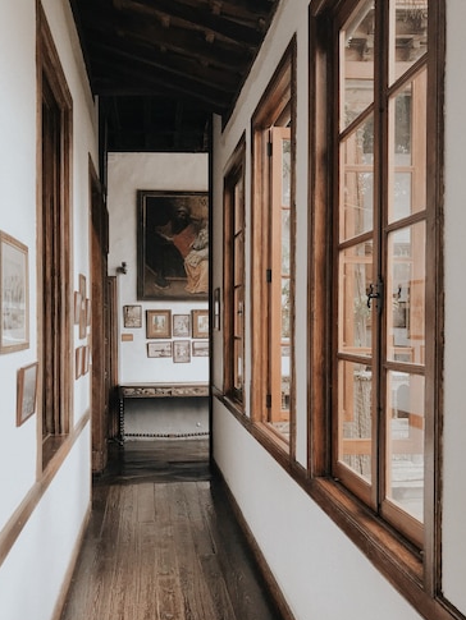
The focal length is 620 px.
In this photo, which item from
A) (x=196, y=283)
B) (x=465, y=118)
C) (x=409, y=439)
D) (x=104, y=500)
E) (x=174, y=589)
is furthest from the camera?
(x=196, y=283)

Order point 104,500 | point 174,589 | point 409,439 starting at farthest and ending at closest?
point 104,500, point 174,589, point 409,439

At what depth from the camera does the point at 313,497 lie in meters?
2.34

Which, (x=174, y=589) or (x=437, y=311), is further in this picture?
(x=174, y=589)

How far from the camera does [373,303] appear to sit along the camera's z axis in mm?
1929

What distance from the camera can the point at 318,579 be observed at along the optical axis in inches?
90.7

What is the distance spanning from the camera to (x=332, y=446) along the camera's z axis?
2.36 meters

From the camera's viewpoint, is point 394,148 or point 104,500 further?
point 104,500

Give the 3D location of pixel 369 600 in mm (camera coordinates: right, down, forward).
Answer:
(388, 828, 1749)

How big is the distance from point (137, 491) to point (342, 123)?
3.72m

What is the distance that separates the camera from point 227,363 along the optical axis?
5217 millimetres

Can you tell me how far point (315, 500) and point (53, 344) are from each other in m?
1.70

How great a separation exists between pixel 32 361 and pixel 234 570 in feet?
6.21

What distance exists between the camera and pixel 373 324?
6.32 ft

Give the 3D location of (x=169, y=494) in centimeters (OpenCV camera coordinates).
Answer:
(-52, 152, 505)

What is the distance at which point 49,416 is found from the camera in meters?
3.30

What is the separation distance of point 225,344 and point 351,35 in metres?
3.17

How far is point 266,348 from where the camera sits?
3.75m

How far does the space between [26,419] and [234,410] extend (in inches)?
97.4

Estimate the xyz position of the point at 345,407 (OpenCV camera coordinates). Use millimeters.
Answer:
(415, 362, 2306)

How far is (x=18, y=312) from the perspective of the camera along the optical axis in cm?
204

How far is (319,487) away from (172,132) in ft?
19.4

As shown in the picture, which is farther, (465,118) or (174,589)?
(174,589)
